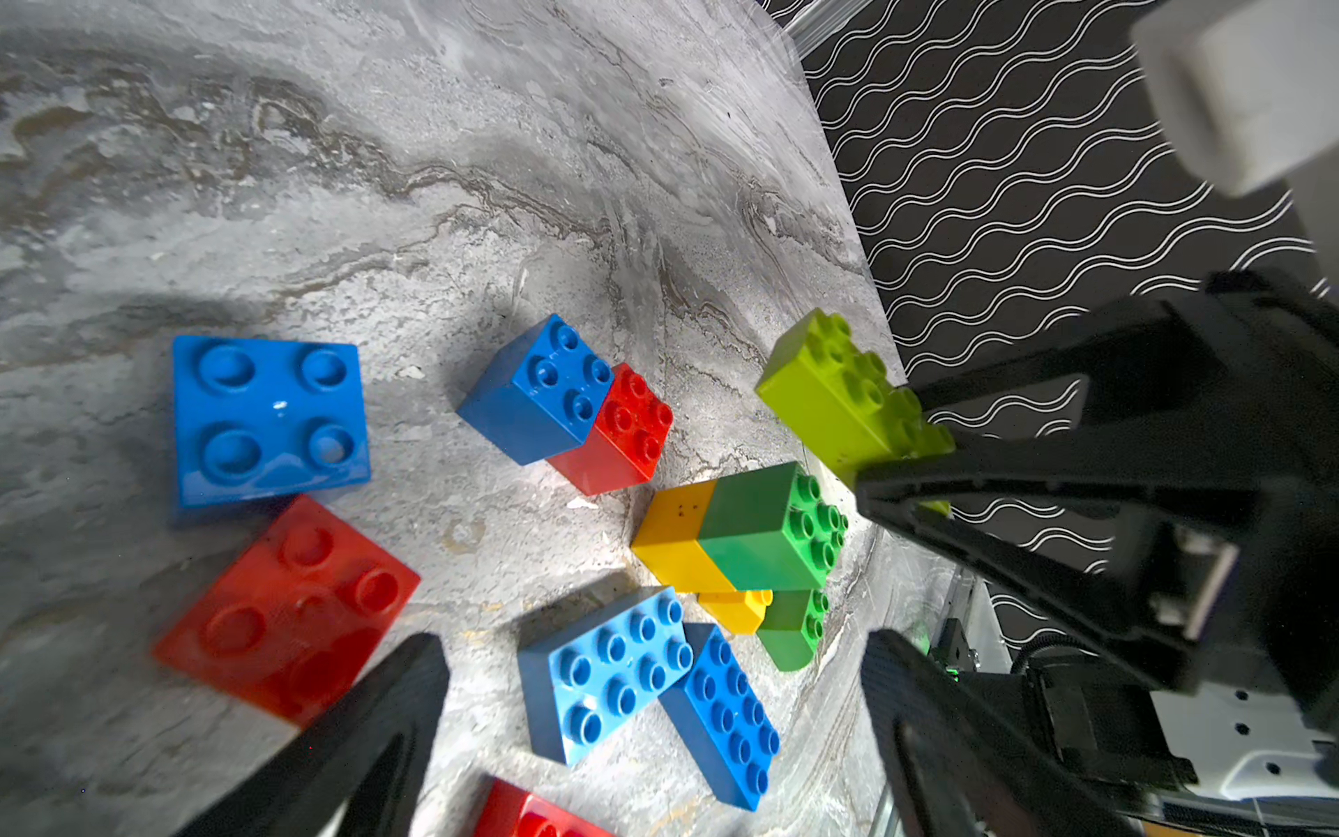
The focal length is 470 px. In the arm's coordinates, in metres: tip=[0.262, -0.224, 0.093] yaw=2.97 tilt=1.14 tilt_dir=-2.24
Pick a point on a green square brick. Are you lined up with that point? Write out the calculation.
Green square brick: at (774, 536)
Where the gripper would land if lowered straight down: (467, 656)
Gap right in the image: about 0.069 m
Gap up in the image: about 0.034 m
Image right, in the arm's axes = (cos(yaw), sin(yaw)) = (cos(2.97), sin(2.97)) = (-0.985, 0.171)
Image up, in the arm's axes = (-sin(yaw), cos(yaw)) = (-0.171, -0.985)
Move = gap right * image right + gap up * image up = 0.069 * (-0.985, 0.171) + 0.034 * (-0.171, -0.985) = (-0.074, -0.022) m
Target = tip + move = (0.262, -0.224) + (-0.074, -0.022) = (0.188, -0.246) m
Length of the move = sqrt((-0.074)^2 + (-0.022)^2) = 0.077 m
Lined up (within 0.02 m)? 0.077 >= 0.02, so no
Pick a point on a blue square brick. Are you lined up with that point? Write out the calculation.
Blue square brick: at (272, 420)
Where the gripper would land if lowered straight down: (467, 656)
Gap right in the image: about -0.069 m
Gap up in the image: about 0.042 m
Image right, in the arm's axes = (cos(yaw), sin(yaw)) = (cos(2.97), sin(2.97)) = (-0.985, 0.171)
Image up, in the arm's axes = (-sin(yaw), cos(yaw)) = (-0.171, -0.985)
Move = gap right * image right + gap up * image up = -0.069 * (-0.985, 0.171) + 0.042 * (-0.171, -0.985) = (0.061, -0.053) m
Target = tip + move = (0.262, -0.224) + (0.061, -0.053) = (0.323, -0.277) m
Length of the move = sqrt(0.061^2 + (-0.053)^2) = 0.081 m
Lined up (within 0.02 m)? 0.081 >= 0.02, so no
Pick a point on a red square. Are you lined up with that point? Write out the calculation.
Red square: at (281, 635)
Where the gripper would land if lowered straight down: (467, 656)
Gap right in the image: about -0.057 m
Gap up in the image: about 0.004 m
Image right, in the arm's axes = (cos(yaw), sin(yaw)) = (cos(2.97), sin(2.97)) = (-0.985, 0.171)
Image up, in the arm's axes = (-sin(yaw), cos(yaw)) = (-0.171, -0.985)
Move = gap right * image right + gap up * image up = -0.057 * (-0.985, 0.171) + 0.004 * (-0.171, -0.985) = (0.055, -0.014) m
Target = tip + move = (0.262, -0.224) + (0.055, -0.014) = (0.317, -0.238) m
Length of the move = sqrt(0.055^2 + (-0.014)^2) = 0.057 m
Lined up (within 0.02 m)? 0.057 >= 0.02, so no
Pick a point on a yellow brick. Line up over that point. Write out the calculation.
Yellow brick: at (667, 547)
Where the gripper would land if lowered straight down: (467, 656)
Gap right in the image: about 0.069 m
Gap up in the image: about 0.036 m
Image right, in the arm's axes = (cos(yaw), sin(yaw)) = (cos(2.97), sin(2.97)) = (-0.985, 0.171)
Image up, in the arm's axes = (-sin(yaw), cos(yaw)) = (-0.171, -0.985)
Move = gap right * image right + gap up * image up = 0.069 * (-0.985, 0.171) + 0.036 * (-0.171, -0.985) = (-0.074, -0.024) m
Target = tip + move = (0.262, -0.224) + (-0.074, -0.024) = (0.188, -0.248) m
Length of the move = sqrt((-0.074)^2 + (-0.024)^2) = 0.078 m
Lined up before the move (within 0.02 m)? 0.078 >= 0.02, so no
